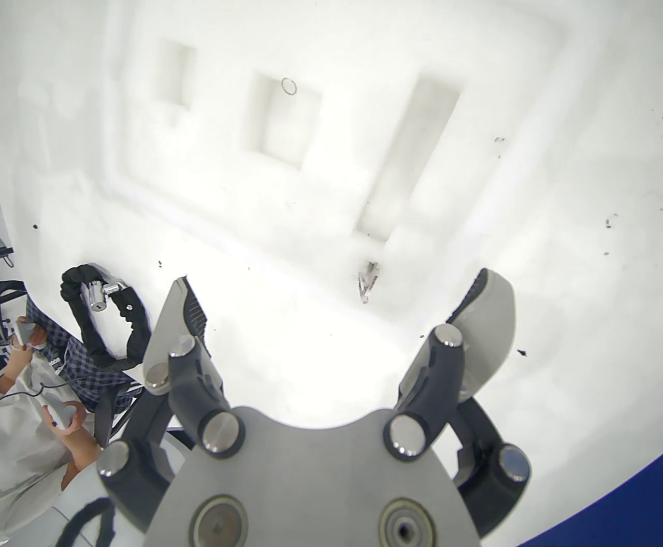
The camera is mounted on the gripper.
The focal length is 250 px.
Q: Which one is closer to the lens, the tray or the long pocket, in this image?
A: the long pocket
Q: What's the real length of the long pocket, longest dimension?
A: 9.2 centimeters
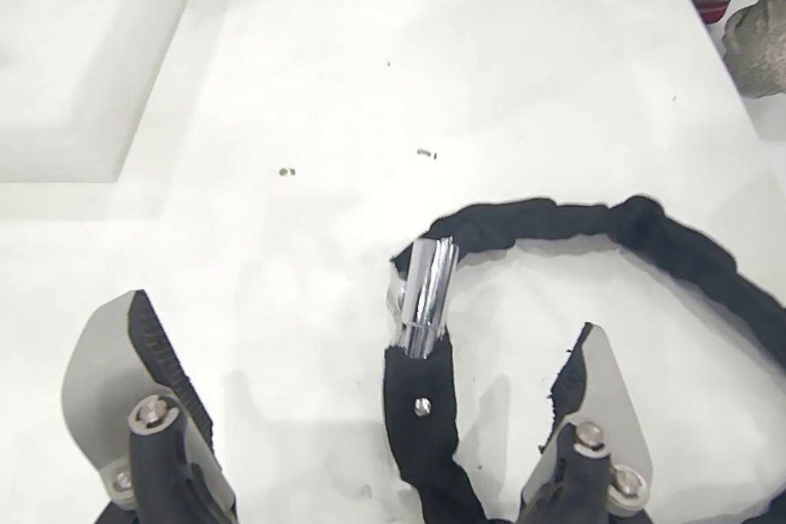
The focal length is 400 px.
Q: What's the real length of the single chrome cylinder, longest dimension?
A: 4.6 centimeters
